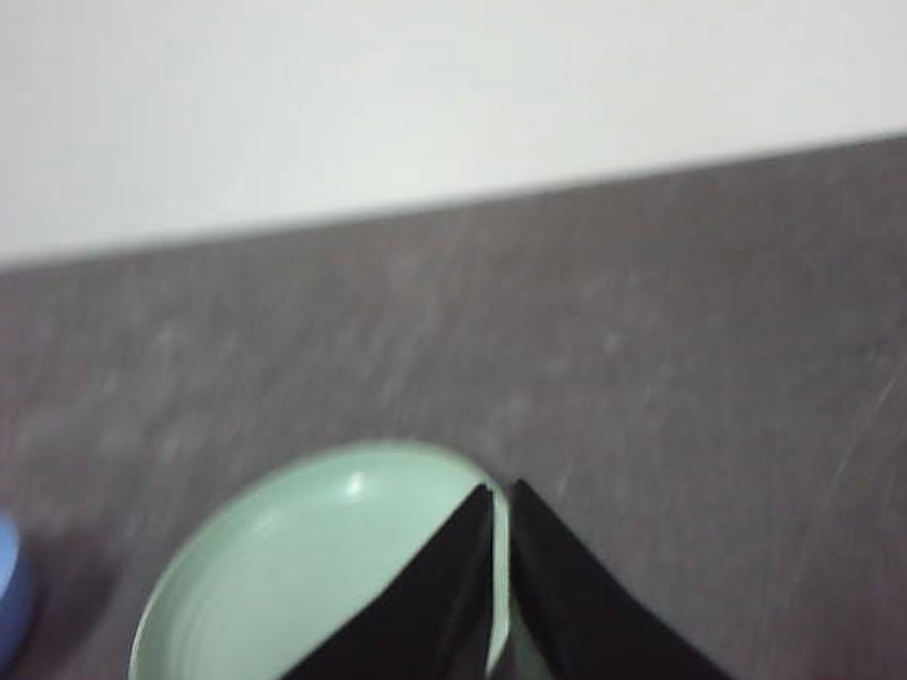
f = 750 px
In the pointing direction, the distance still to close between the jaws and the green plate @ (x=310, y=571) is 23.8 cm.
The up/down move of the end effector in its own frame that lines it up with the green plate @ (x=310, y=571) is 20.7 cm down.
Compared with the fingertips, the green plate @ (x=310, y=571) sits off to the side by 10.5 cm to the left.
